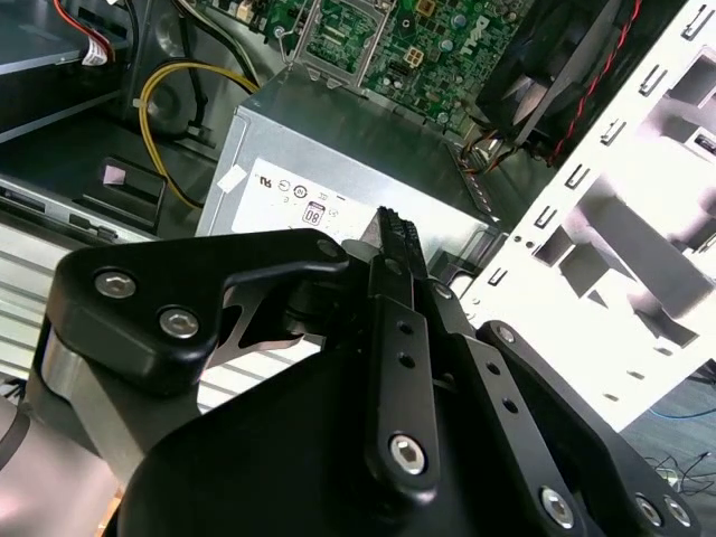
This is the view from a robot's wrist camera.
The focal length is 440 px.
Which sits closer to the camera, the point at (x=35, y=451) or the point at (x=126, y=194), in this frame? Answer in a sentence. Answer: Depth-wise, of the point at (x=35, y=451) and the point at (x=126, y=194), the nearer is the point at (x=126, y=194).
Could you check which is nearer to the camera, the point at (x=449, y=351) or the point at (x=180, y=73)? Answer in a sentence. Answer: Of the point at (x=449, y=351) and the point at (x=180, y=73), the lower depth value goes to the point at (x=449, y=351).
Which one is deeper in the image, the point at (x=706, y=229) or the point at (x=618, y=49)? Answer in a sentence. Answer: From the camera's viewpoint, the farther of the point at (x=618, y=49) and the point at (x=706, y=229) is the point at (x=706, y=229).
